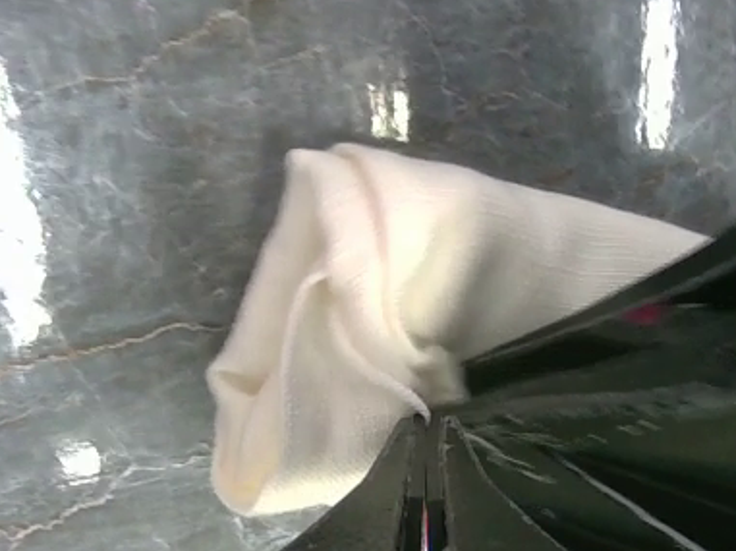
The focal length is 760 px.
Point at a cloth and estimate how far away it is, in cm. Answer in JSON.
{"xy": [400, 265], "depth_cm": 13.9}
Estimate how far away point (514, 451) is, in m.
0.134
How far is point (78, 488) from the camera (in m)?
0.167
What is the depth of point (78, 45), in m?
0.137
